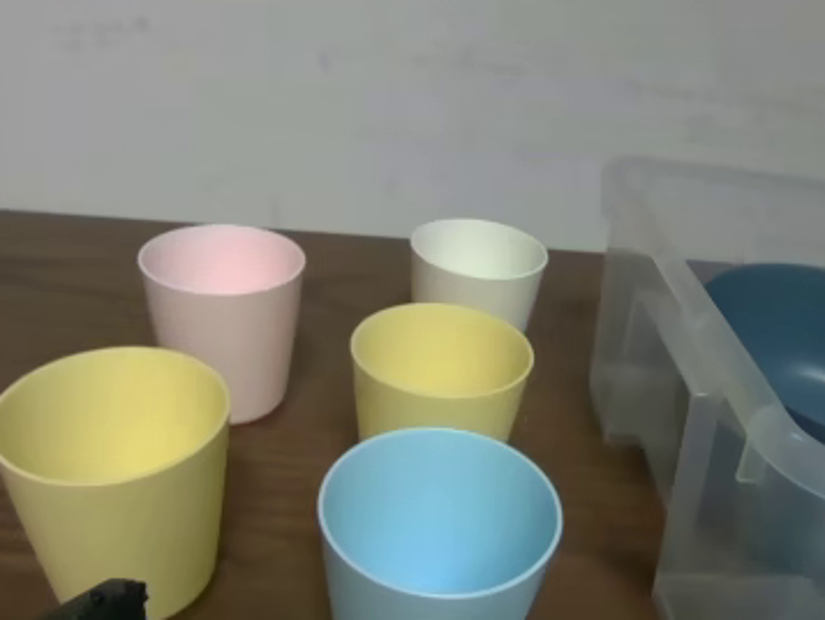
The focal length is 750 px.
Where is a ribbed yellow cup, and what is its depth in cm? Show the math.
Pixel: (440, 357)
Edges: (356, 370), (527, 373)
Apparent span = sqrt((527 - 356)^2 + (373 - 370)^2) = 171 px
Actual span ≈ 7.4 cm
Depth = focal length * actual span / apparent span = 750 * 7.4 / 171 = 32.5 cm
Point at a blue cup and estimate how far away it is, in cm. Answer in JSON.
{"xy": [440, 507], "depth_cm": 27.7}
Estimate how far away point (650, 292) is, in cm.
31.2
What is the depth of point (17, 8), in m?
0.49
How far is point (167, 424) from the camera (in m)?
0.30
